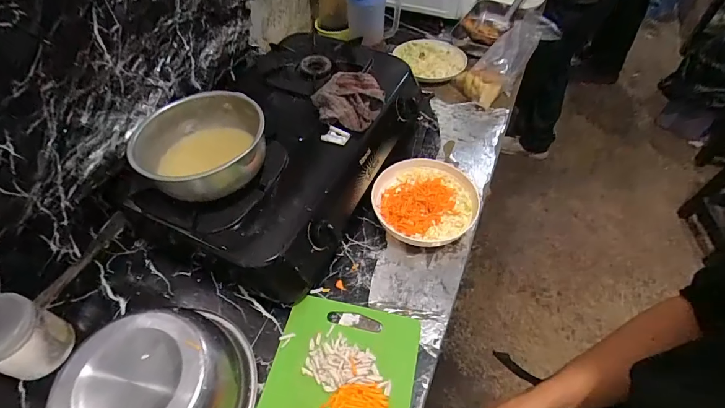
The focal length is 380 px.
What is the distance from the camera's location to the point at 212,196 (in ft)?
1.77

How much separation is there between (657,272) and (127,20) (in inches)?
69.46

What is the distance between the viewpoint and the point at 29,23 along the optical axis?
1.471 ft

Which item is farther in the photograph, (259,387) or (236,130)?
(236,130)

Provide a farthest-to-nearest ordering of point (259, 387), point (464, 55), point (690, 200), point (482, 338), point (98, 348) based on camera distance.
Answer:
point (690, 200) → point (482, 338) → point (464, 55) → point (259, 387) → point (98, 348)

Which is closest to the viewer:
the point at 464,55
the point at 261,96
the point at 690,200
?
the point at 261,96

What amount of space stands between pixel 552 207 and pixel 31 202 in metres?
1.67

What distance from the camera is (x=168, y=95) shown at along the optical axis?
639mm

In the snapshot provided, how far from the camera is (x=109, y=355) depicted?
1.493 feet

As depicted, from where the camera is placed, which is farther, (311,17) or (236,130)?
(311,17)

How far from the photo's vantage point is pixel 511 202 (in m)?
1.60

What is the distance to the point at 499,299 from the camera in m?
1.41

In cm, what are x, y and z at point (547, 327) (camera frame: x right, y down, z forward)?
(65.3, 43.5, 133.9)

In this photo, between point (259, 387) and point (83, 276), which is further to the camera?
point (83, 276)

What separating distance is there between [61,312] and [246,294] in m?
0.29

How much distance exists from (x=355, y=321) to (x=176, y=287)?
303 millimetres

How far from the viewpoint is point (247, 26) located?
789 millimetres

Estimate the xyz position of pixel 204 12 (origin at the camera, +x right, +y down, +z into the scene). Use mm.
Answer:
(-287, -348, 682)

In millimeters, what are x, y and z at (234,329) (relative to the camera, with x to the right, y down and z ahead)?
(-196, 192, 573)

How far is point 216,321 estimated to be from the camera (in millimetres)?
579

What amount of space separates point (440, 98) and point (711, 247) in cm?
128.1

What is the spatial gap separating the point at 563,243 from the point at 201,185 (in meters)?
1.45

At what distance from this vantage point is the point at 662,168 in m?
1.65
